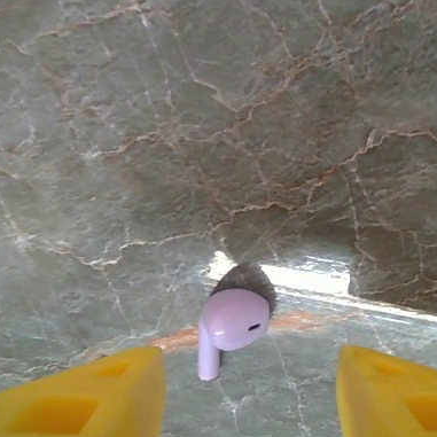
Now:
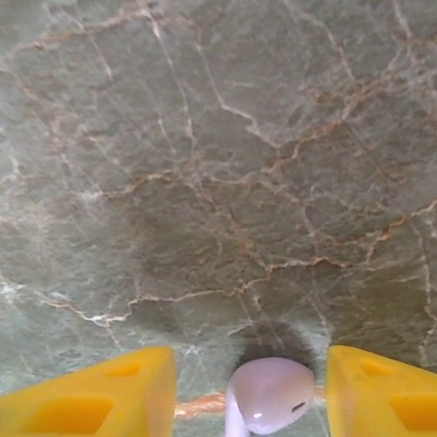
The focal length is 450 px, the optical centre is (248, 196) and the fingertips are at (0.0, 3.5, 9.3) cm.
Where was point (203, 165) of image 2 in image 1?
[180, 127]
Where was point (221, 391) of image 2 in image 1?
[195, 325]
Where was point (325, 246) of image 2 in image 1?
[275, 192]
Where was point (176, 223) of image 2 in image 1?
[158, 176]
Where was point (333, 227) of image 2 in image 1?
[280, 176]
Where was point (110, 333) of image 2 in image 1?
[105, 275]
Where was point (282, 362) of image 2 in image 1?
[244, 294]
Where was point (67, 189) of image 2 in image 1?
[72, 150]
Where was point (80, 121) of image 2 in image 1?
[85, 93]
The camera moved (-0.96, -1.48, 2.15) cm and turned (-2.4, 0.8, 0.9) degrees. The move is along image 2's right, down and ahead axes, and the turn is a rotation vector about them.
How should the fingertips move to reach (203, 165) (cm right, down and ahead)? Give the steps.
In image 1: (180, 127)
Lens distortion: small
Without the rotation = (180, 127) rotated by (2.4, -0.8, -0.9) degrees = (172, 109)
Disparity in y = 109 - 165 = -56 px
Pixels from centre = 109 - 196 = -87 px
Depth = (focal length × move down - pixels from centre × move ahead) / disparity = (450 × (-1.48) - (-87) × 2.15) / (-56) = (-666 - (-187.05)) / (-56) = -478.95 / (-56) = 8.6 cm
Right of the camera = (x - centre x) × depth / focal length = (203 - 248) × 8.6 / 450 = -0.9 cm
Down from the camera = (y - centre y) × depth / focal length = (165 - 196) × 8.6 / 450 = -0.6 cm
Offset = (right, down, depth) - fingertips = (-0.9, -0.6, 8.6) - (0.0, 3.5, 9.3) = (-0.9, -4.1, -0.7) cm
Between the fingers? no
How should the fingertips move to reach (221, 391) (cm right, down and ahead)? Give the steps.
In image 1: (195, 325)
Lens distortion: small
Without the rotation = (195, 325) rotated by (2.4, -0.8, -0.9) degrees = (191, 306)
Disparity in y = 306 - 391 = -85 px
Pixels from centre = 306 - 196 = 110 px
Depth = (focal length × move down - pixels from centre × move ahead) / disparity = (450 × (-1.48) - 110 × 2.15) / (-85) = (-666 - 236.5) / (-85) = -902.5 / (-85) = 10.6 cm
Right of the camera = (x - centre x) × depth / focal length = (221 - 248) × 10.6 / 450 = -0.6 cm
Down from the camera = (y - centre y) × depth / focal length = (391 - 196) × 10.6 / 450 = 4.6 cm
Offset = (right, down, depth) - fingertips = (-0.6, 4.6, 10.6) - (0.0, 3.5, 9.3) = (-0.6, 1.1, 1.3) cm
Between the fingers? maybe
